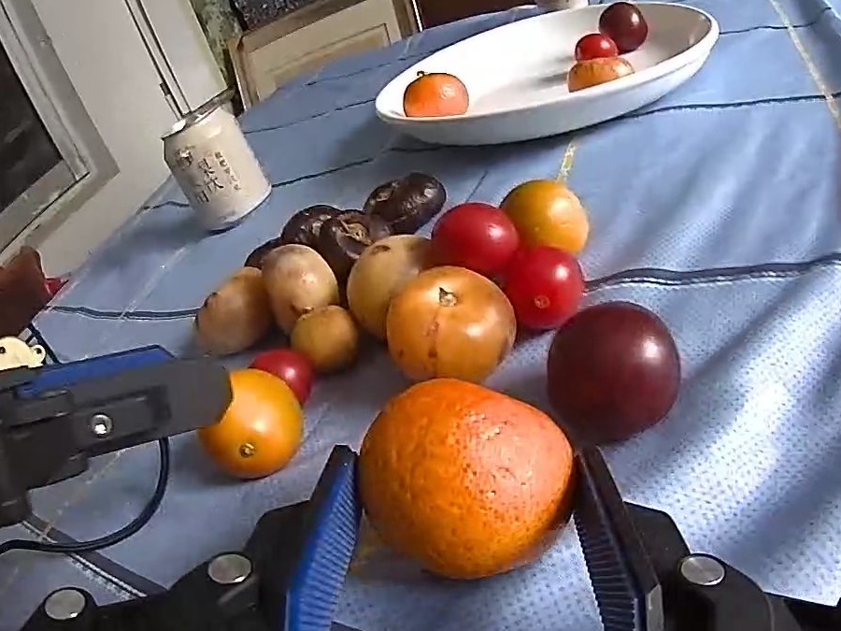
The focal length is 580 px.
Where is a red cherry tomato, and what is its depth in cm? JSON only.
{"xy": [546, 282], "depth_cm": 20.0}
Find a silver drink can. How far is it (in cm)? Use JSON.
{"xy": [219, 173], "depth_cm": 39.7}
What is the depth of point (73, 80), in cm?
117.9
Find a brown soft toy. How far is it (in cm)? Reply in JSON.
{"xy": [6, 304], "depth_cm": 63.9}
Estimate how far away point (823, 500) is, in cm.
11.8
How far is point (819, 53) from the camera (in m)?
0.33
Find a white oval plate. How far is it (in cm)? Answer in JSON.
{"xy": [514, 67], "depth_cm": 46.6}
